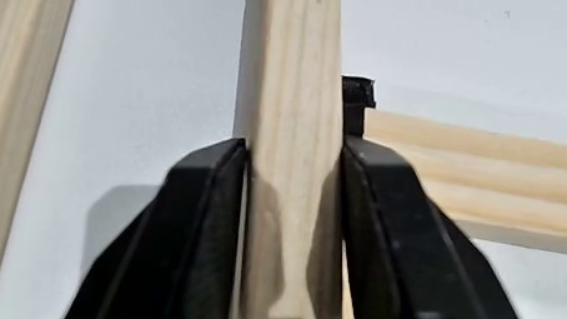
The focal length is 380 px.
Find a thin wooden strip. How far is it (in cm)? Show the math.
Location: (540, 188)
Opposite edges: (517, 245), (536, 141)
Span in the image = √((536 - 517)² + (245 - 141)²) = 106 px
Actual span ≈ 3.5 cm
Depth = focal length · actual span / span in the image = 380 · 3.5 / 106 = 12.5 cm
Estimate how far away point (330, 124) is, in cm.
9.3
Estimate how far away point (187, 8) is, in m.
0.141
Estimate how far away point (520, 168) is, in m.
0.121
